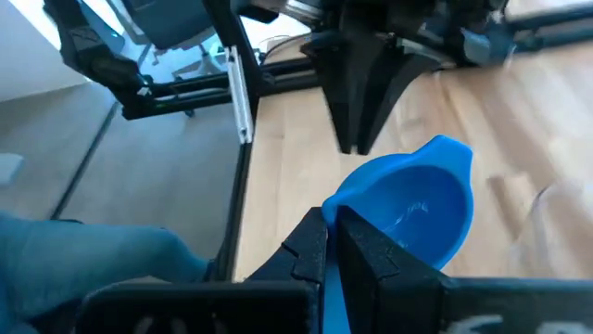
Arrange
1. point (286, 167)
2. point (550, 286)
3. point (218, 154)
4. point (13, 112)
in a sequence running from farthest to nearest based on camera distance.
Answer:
point (13, 112) → point (218, 154) → point (286, 167) → point (550, 286)

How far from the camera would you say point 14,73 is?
7.852 ft

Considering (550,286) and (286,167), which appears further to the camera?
(286,167)

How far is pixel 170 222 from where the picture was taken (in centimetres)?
145.7

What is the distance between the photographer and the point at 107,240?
783mm

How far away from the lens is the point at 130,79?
1.750ft

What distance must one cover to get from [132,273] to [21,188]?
1671 millimetres

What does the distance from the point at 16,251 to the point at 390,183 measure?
3.131 feet

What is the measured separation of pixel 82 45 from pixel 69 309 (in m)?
0.73

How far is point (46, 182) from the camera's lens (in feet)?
6.06

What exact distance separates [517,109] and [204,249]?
1250 millimetres

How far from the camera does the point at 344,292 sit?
0.09m

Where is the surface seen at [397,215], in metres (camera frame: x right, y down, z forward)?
(0.040, 0.020, 0.126)

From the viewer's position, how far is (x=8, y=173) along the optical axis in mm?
686

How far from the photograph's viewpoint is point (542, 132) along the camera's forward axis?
1.273 feet

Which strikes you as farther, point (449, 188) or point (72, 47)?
point (72, 47)

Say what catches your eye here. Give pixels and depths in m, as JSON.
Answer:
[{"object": "blue cup", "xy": [417, 204], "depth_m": 0.126}]

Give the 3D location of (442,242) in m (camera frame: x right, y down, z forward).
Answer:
(0.058, 0.031, 0.124)
